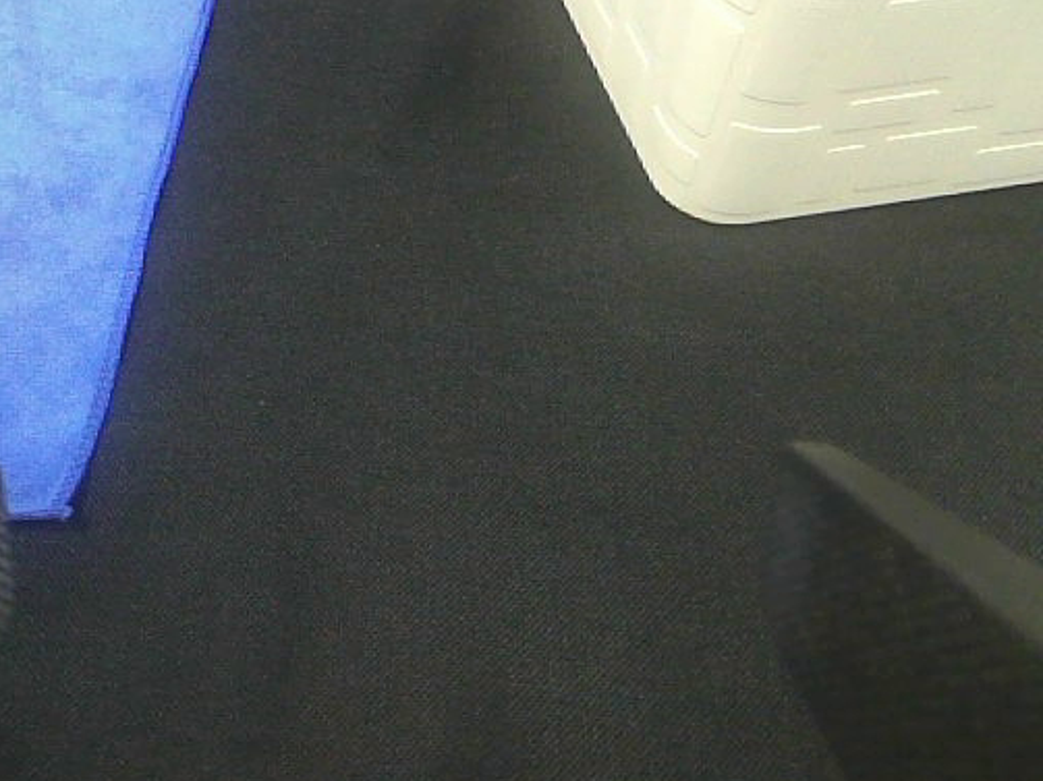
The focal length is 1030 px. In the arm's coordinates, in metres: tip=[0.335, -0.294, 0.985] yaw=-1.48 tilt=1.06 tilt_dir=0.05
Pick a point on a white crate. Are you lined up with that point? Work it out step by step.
White crate: at (793, 48)
Spot straight below the gripper: below the image
Gap right in the image: about 0.150 m
Gap up in the image: about 0.223 m
Image right, in the arm's axes = (cos(yaw), sin(yaw)) = (cos(-1.48), sin(-1.48)) = (0.091, -0.996)
Image up, in the arm's axes = (-sin(yaw), cos(yaw)) = (0.996, 0.091)
Move = gap right * image right + gap up * image up = 0.150 * (0.091, -0.996) + 0.223 * (0.996, 0.091) = (0.236, -0.129) m
Goal = tip + move = (0.335, -0.294) + (0.236, -0.129) = (0.571, -0.423) m
Length of the move = sqrt(0.236^2 + (-0.129)^2) = 0.269 m
Lined up (within 0.02 m)? 0.269 >= 0.02, so no
